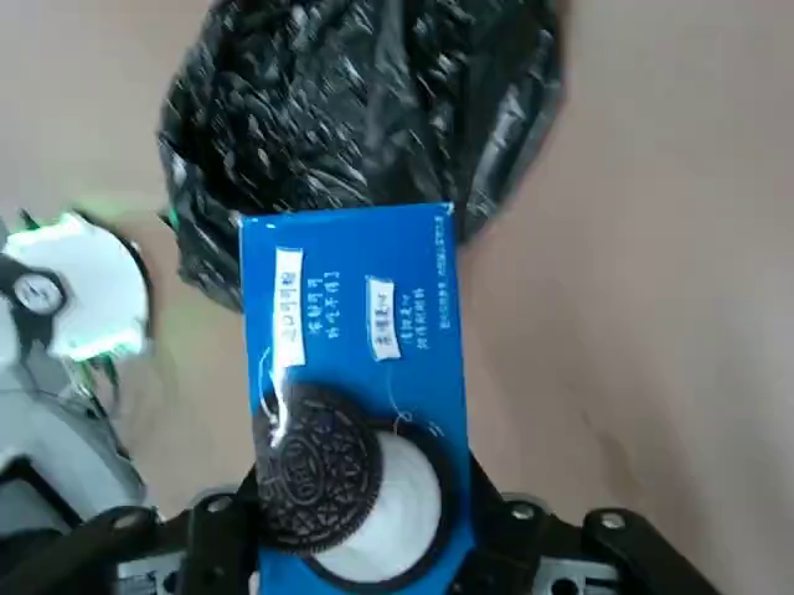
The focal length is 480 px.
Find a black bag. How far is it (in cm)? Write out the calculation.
Pixel: (307, 104)
Edge pixels: (161, 154), (534, 154)
Apparent size = 534 - 161 = 373 px
Real size: about 31.4 cm
Depth = focal length * real size / apparent size = 480 * 31.4 / 373 = 40.4 cm
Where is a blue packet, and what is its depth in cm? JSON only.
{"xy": [351, 288], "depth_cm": 10.8}
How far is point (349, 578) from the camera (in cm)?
10.4
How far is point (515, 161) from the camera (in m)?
0.348
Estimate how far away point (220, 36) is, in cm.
41.4
